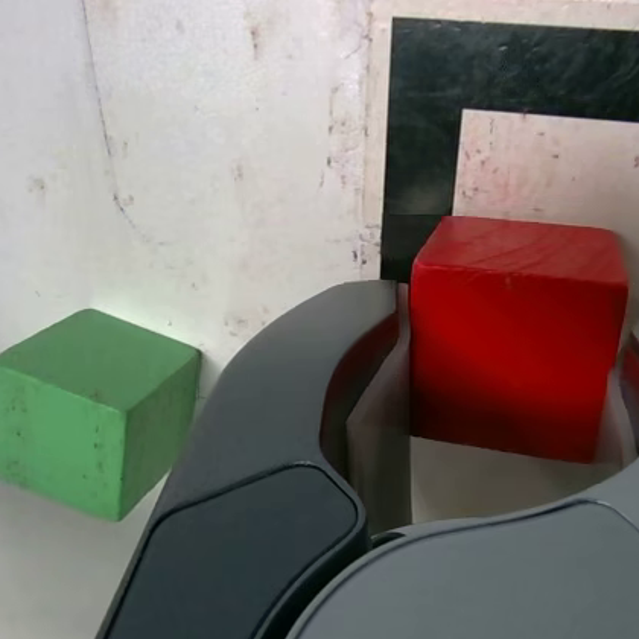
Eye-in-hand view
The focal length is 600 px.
[request] Width of the red cube at (516,302) please. Give it in centimetres. Tell me briefly.
[reply] About 3.7 cm, judging by the image.
[request] Estimate the camera's range to the red cube at (516,302). Give it in centimetres. Tell me briefly.
[reply] About 10.6 cm.
[request] The green cube at (93,396) is how far from the camera (centimetres)? Tell me briefly.
[reply] Somewhere near 15.3 cm.
